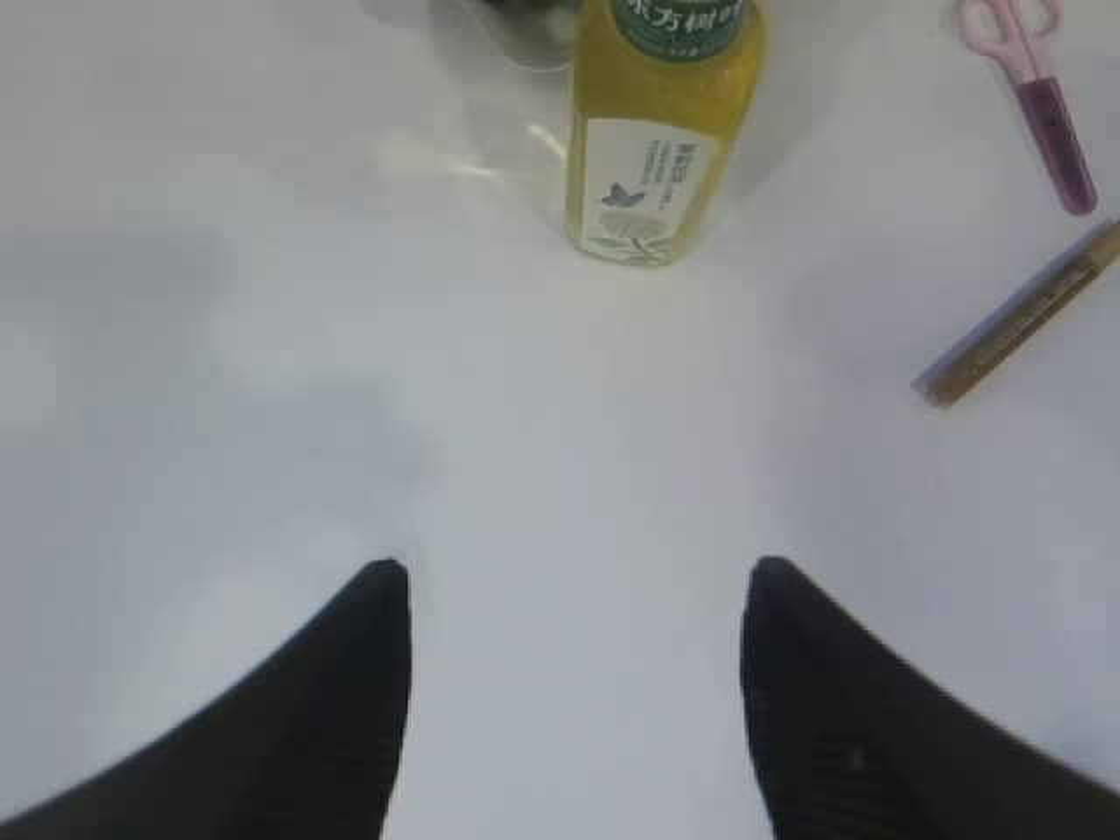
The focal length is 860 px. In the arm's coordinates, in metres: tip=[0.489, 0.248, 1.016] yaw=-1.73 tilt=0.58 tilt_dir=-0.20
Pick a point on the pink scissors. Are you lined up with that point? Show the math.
Pink scissors: at (1021, 48)
Going straight down, the gripper lands at: (548, 594)
Error right in the picture ≈ 0.220 m
Error up in the picture ≈ 0.256 m
Picture right, in the arm's axes = (cos(yaw), sin(yaw)) = (cos(-1.73), sin(-1.73)) = (-0.159, -0.987)
Picture up, in the arm's axes = (-sin(yaw), cos(yaw)) = (0.987, -0.159)
Move = error right × picture right + error up × picture up = 0.220 × (-0.159, -0.987) + 0.256 × (0.987, -0.159) = (0.218, -0.258) m
New position = tip + move = (0.489, 0.248) + (0.218, -0.258) = (0.707, -0.010) m
Distance to move = √(0.218² + (-0.258)²) = 0.338 m
Lined up (within 0.02 m)? 0.338 ≥ 0.02, so no
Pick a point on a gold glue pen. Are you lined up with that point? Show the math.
Gold glue pen: at (963, 371)
Going straight down, the gripper lands at: (548, 594)
Error right in the picture ≈ 0.178 m
Error up in the picture ≈ 0.096 m
Picture right, in the arm's axes = (cos(yaw), sin(yaw)) = (cos(-1.73), sin(-1.73)) = (-0.159, -0.987)
Picture up, in the arm's axes = (-sin(yaw), cos(yaw)) = (0.987, -0.159)
Move = error right × picture right + error up × picture up = 0.178 × (-0.159, -0.987) + 0.096 × (0.987, -0.159) = (0.066, -0.191) m
New position = tip + move = (0.489, 0.248) + (0.066, -0.191) = (0.555, 0.057) m
Distance to move = √(0.066² + (-0.191)²) = 0.202 m
Lined up (within 0.02 m)? 0.202 ≥ 0.02, so no
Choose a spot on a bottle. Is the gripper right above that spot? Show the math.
Bottle: at (667, 69)
Going straight down, the gripper lands at: (548, 594)
Error right in the picture ≈ 0.030 m
Error up in the picture ≈ 0.151 m
Picture right, in the arm's axes = (cos(yaw), sin(yaw)) = (cos(-1.73), sin(-1.73)) = (-0.159, -0.987)
Picture up, in the arm's axes = (-sin(yaw), cos(yaw)) = (0.987, -0.159)
Move = error right × picture right + error up × picture up = 0.030 × (-0.159, -0.987) + 0.151 × (0.987, -0.159) = (0.144, -0.054) m
New position = tip + move = (0.489, 0.248) + (0.144, -0.054) = (0.633, 0.194) m
Distance to move = √(0.144² + (-0.054)²) = 0.154 m
Lined up (within 0.02 m)? 0.154 ≥ 0.02, so no
